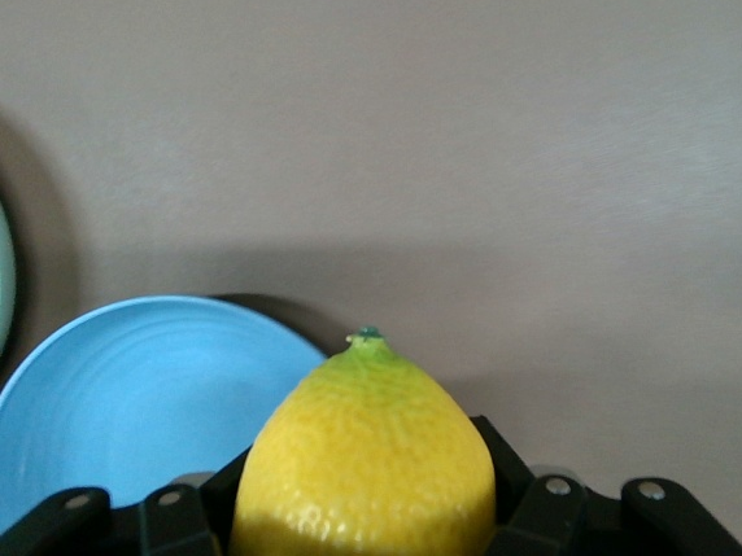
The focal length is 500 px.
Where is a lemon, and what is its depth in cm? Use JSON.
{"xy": [370, 464], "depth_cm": 10.1}
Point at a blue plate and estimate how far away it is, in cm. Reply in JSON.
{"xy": [151, 390], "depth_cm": 23.8}
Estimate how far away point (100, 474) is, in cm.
24.0
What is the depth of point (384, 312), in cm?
23.1
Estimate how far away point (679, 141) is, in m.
0.212
